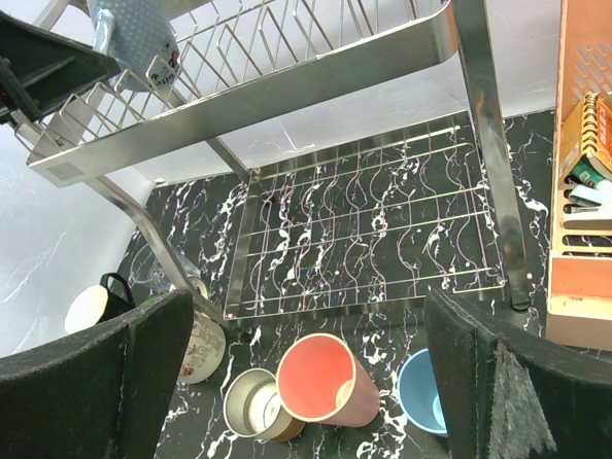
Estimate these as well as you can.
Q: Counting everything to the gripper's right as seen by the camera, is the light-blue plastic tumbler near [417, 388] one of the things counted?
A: Yes.
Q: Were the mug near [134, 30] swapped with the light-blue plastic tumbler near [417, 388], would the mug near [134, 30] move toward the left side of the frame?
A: No.
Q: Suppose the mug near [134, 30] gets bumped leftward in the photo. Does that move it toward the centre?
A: No.
